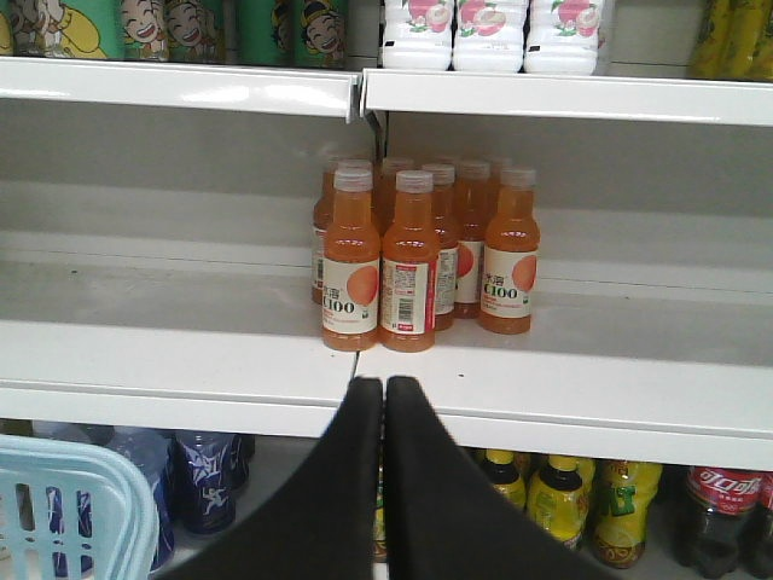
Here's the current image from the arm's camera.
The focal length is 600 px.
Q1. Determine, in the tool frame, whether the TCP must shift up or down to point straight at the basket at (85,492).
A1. down

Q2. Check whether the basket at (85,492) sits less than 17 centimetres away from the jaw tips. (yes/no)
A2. no

